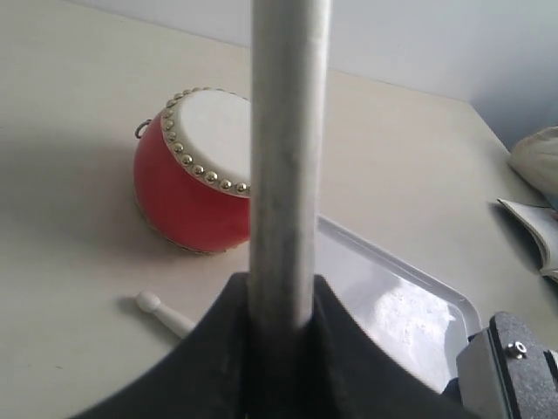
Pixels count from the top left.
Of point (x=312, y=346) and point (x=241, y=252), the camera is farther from point (x=241, y=252).
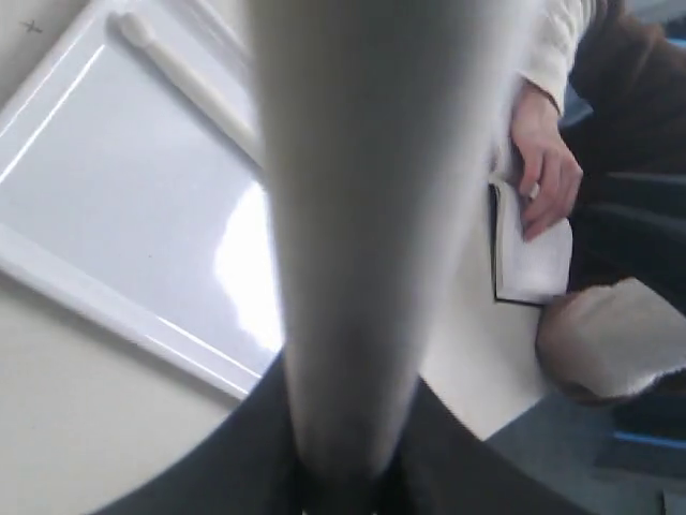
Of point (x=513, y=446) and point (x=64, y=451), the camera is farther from point (x=513, y=446).
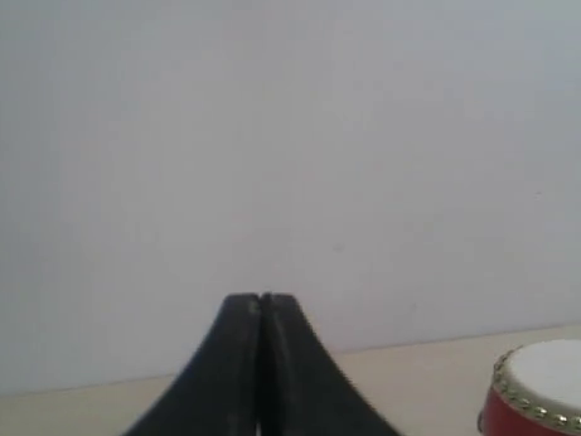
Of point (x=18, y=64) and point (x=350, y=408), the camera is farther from point (x=18, y=64).
